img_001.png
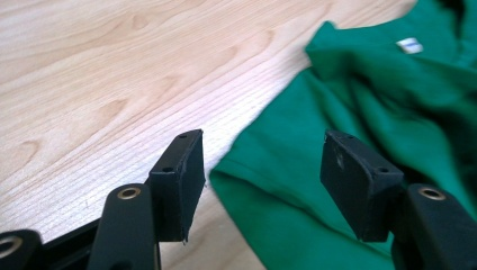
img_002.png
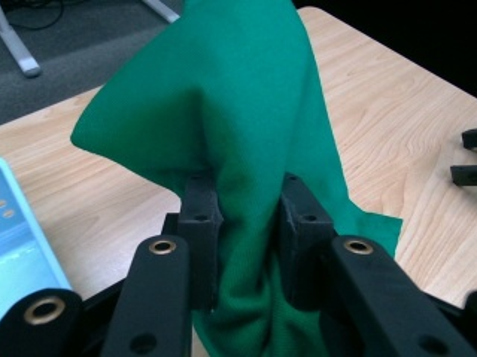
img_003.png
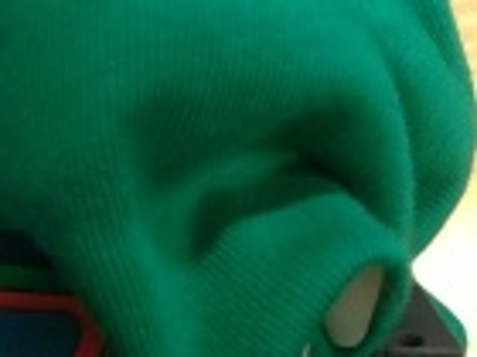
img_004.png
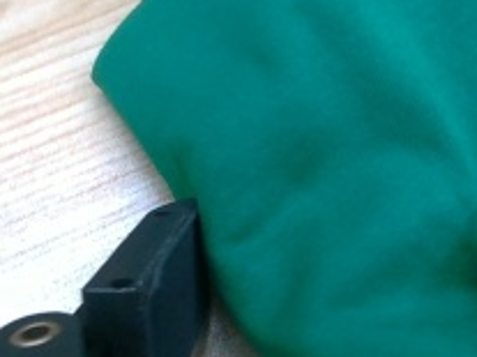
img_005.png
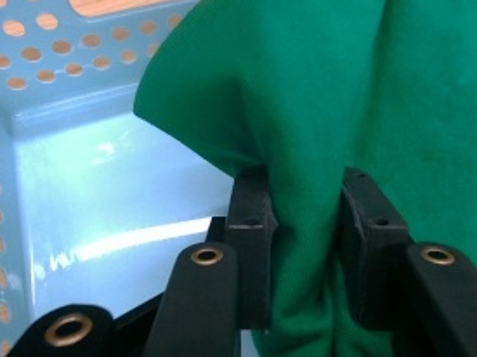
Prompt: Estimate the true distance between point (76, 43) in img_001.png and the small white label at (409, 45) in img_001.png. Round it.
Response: 23 cm

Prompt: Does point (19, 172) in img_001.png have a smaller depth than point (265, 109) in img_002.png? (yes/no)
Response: No

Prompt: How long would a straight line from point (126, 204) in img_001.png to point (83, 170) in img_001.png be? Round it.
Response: 8 cm

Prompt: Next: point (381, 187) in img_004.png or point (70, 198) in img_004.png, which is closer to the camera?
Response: Point (381, 187) in img_004.png

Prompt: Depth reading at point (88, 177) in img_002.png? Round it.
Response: 32 cm

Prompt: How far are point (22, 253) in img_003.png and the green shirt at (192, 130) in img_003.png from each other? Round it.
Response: 3 cm

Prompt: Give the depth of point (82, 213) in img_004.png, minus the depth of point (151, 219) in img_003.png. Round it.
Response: 4 cm

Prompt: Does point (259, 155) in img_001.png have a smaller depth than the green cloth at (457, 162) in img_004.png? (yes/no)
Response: No

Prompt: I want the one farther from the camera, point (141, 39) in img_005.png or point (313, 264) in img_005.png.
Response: Point (141, 39) in img_005.png

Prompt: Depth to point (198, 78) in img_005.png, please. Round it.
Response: 11 cm

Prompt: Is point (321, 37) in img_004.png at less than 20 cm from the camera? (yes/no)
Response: Yes

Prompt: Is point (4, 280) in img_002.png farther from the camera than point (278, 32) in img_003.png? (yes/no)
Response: Yes

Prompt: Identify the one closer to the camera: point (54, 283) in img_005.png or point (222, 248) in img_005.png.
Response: Point (222, 248) in img_005.png

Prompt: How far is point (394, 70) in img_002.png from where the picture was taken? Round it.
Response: 52 cm

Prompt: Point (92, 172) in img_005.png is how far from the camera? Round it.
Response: 21 cm

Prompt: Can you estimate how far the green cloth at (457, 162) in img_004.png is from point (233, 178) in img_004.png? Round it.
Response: 5 cm

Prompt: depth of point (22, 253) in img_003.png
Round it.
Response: 9 cm

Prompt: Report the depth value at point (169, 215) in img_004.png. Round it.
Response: 9 cm

